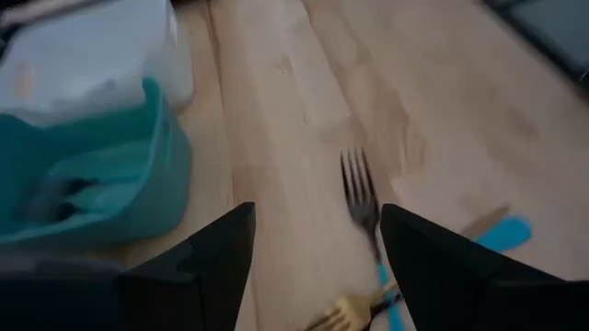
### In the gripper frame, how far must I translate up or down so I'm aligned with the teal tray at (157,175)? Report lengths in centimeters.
Move the gripper 2.6 centimeters down.

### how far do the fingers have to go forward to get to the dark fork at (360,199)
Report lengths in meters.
It's 0.132 meters.

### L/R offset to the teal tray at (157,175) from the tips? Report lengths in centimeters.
11.5 centimeters left or so.

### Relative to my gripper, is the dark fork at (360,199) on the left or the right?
The answer is right.

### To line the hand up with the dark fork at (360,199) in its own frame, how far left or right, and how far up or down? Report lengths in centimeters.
It's 4.3 centimeters right and 5.6 centimeters down in the gripper's frame.

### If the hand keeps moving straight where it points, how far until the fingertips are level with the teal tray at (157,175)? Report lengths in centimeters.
11.2 centimeters ahead.

